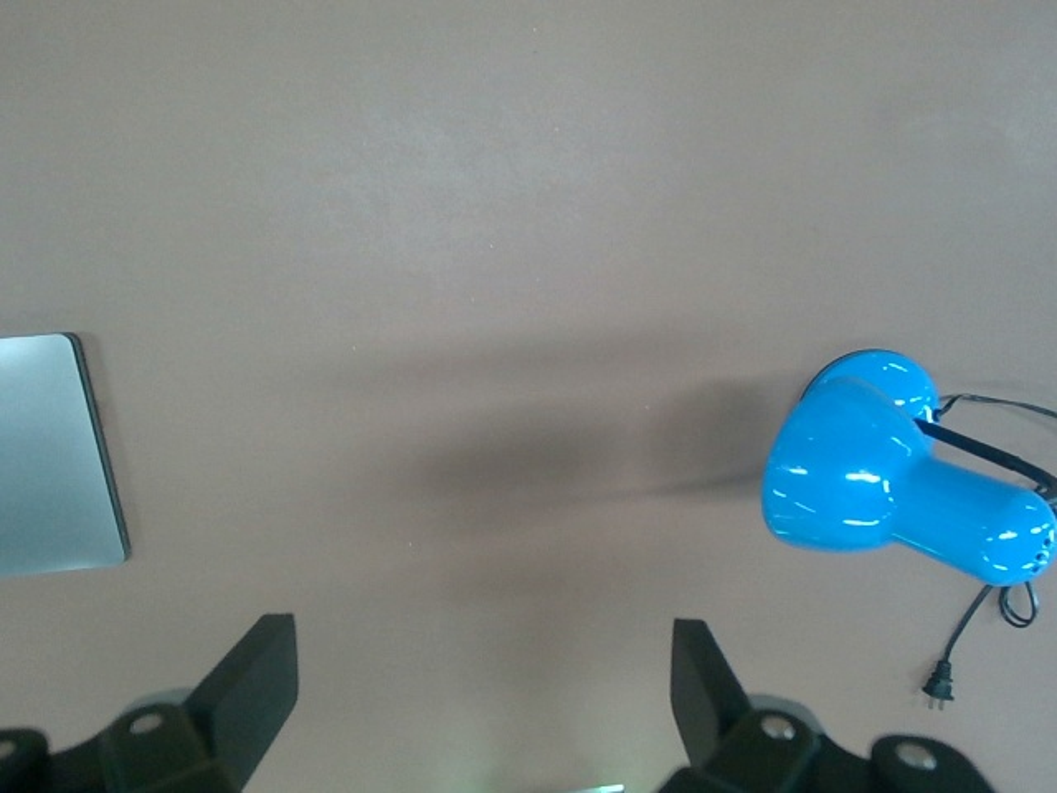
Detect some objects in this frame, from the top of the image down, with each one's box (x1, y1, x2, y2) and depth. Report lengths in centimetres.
- silver laptop: [0, 334, 129, 577]; 56.0 cm
- blue desk lamp: [761, 350, 1057, 586]; 37.1 cm

